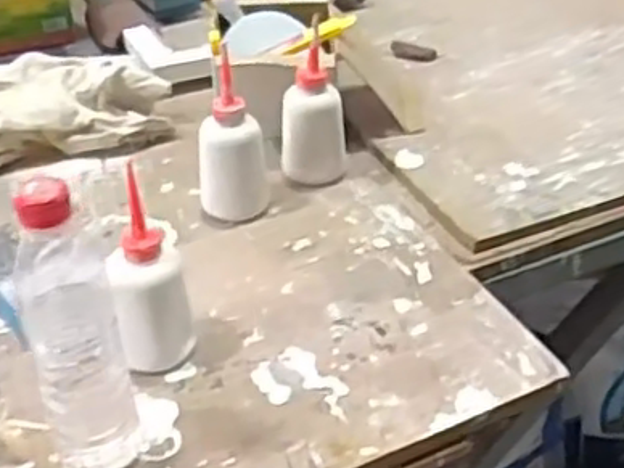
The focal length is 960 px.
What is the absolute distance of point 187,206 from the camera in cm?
93.4

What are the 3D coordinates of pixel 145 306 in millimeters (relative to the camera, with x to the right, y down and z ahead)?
(-122, 53, 719)

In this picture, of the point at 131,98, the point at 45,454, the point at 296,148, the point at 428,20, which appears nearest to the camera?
the point at 45,454

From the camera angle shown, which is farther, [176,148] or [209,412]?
[176,148]

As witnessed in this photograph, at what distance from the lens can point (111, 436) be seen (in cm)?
69.5

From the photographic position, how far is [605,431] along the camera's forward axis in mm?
1366

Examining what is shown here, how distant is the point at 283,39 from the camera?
1000 mm

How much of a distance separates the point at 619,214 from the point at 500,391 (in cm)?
31.0

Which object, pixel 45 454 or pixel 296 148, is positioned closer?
pixel 45 454

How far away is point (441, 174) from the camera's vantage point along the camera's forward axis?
38.08 inches

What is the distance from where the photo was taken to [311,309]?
81.1cm

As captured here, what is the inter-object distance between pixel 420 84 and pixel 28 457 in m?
0.637

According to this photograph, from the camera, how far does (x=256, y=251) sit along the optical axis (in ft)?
2.869

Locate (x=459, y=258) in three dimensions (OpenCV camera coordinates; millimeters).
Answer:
(135, 22, 876)

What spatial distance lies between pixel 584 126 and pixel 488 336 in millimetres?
372

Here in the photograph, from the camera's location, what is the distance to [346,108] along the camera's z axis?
1004 mm

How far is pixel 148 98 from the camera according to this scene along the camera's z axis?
3.403ft

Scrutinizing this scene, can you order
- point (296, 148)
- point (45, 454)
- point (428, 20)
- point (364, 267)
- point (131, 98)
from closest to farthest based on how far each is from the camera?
point (45, 454), point (364, 267), point (296, 148), point (131, 98), point (428, 20)

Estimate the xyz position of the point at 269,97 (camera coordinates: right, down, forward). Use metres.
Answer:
(-0.042, -0.136, 0.954)

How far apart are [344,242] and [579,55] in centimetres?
48.7

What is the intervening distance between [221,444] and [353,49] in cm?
48.3

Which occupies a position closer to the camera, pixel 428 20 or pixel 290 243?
pixel 290 243

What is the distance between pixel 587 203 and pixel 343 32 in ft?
1.034
